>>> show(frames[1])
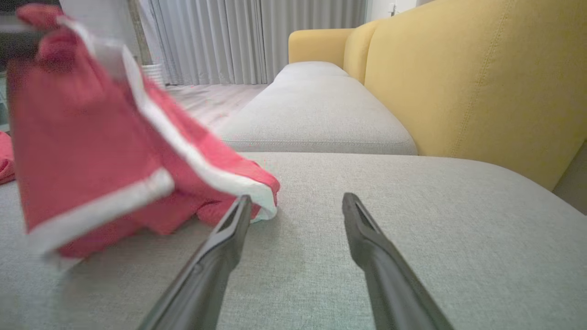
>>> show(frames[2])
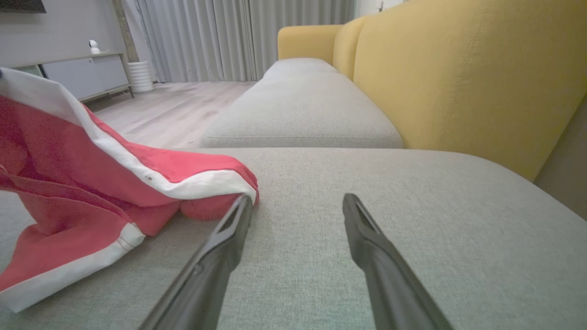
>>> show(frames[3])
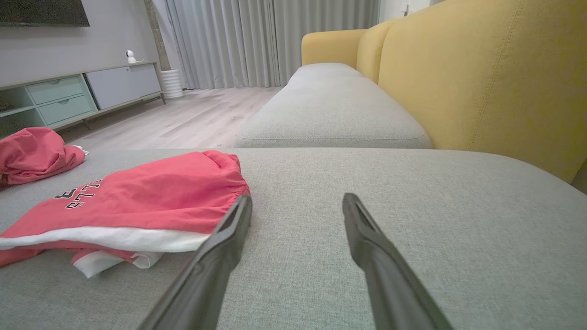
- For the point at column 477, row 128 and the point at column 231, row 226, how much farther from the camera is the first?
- Approx. 414 millimeters.
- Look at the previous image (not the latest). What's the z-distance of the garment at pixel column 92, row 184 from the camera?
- Approx. 192 millimeters.
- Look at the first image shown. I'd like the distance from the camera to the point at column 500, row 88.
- Approx. 423 millimeters.
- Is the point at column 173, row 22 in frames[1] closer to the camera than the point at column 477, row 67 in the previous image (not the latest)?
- No.
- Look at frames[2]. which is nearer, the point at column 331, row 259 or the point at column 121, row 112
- The point at column 331, row 259.
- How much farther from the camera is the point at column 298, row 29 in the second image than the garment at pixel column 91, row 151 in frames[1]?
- 2346 millimeters.
